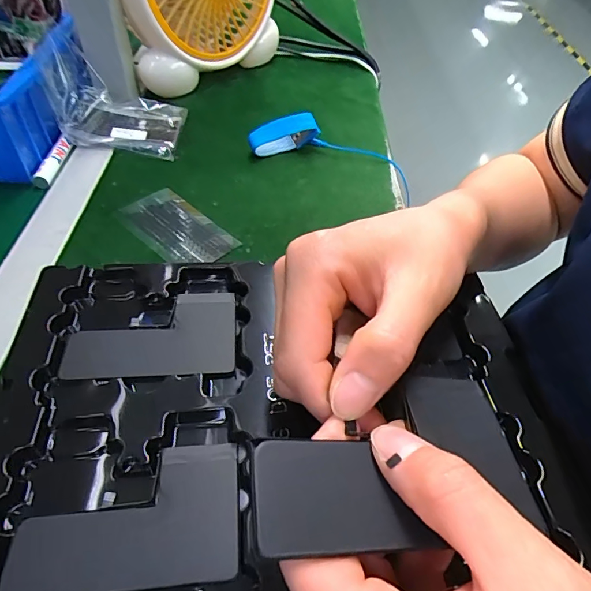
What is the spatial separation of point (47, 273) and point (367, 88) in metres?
0.47

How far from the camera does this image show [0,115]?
13.78 inches

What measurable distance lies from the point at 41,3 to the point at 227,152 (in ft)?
0.75

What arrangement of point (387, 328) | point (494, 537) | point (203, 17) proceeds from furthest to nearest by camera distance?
point (203, 17)
point (387, 328)
point (494, 537)

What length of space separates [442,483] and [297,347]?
63 mm

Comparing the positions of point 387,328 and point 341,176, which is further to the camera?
point 341,176

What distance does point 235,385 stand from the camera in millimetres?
244

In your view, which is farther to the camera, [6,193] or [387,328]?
[6,193]

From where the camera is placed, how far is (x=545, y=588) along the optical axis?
9.8 cm

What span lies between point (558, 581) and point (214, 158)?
17.59 inches

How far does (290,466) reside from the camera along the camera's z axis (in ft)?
0.42

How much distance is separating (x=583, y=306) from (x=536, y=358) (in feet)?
0.18

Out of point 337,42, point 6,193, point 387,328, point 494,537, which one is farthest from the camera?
point 337,42

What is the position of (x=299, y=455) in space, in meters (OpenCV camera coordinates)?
(0.001, 0.049, 0.132)

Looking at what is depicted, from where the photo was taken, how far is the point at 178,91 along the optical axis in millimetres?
528

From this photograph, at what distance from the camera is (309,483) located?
0.13 meters

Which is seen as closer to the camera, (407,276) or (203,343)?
(407,276)

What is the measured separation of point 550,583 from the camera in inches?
3.86

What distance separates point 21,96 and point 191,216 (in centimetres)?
17.5

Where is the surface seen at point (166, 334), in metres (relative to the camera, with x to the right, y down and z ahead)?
(-0.077, 0.023, 0.257)

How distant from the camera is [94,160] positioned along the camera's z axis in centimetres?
43.0

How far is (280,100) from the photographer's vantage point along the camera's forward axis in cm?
55.9

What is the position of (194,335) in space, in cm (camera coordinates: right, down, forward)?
(-6.1, 2.4, 25.8)
